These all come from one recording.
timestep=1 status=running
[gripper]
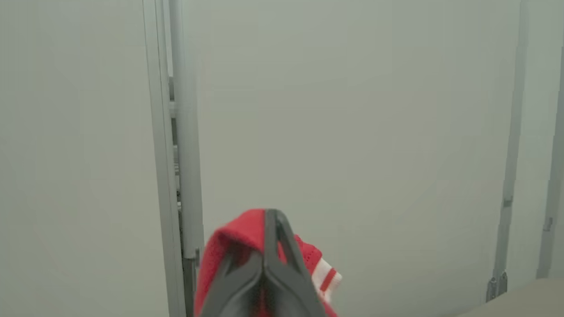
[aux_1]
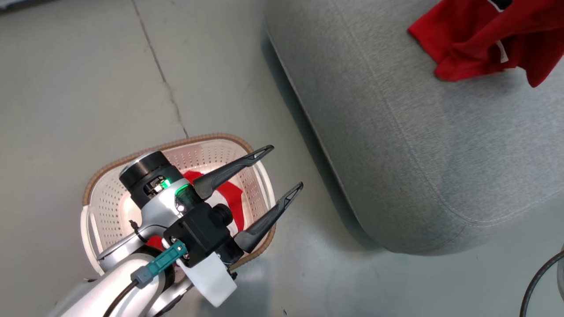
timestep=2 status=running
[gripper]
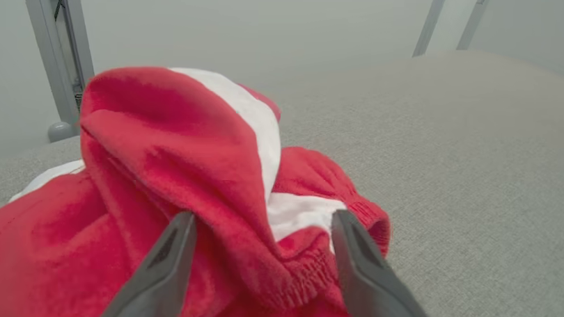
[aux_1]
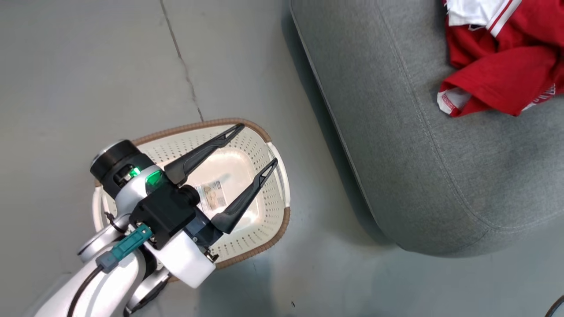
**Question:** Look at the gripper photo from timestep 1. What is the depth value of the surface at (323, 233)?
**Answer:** 75.0 centimeters

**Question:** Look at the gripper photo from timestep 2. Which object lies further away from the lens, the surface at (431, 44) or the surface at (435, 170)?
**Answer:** the surface at (431, 44)

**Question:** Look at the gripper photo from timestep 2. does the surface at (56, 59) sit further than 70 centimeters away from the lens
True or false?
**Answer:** false

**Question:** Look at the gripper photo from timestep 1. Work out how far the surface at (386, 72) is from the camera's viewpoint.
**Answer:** 74.9 centimeters

